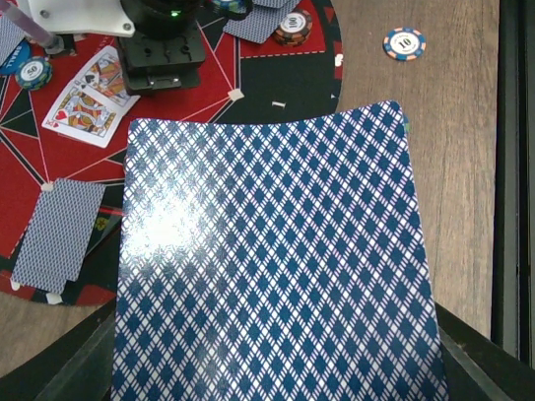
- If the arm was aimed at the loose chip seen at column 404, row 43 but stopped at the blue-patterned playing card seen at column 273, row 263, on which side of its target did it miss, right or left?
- Left
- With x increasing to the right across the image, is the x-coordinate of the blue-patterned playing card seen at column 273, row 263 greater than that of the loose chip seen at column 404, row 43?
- No
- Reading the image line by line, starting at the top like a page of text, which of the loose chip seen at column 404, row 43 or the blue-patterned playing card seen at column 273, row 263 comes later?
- The blue-patterned playing card
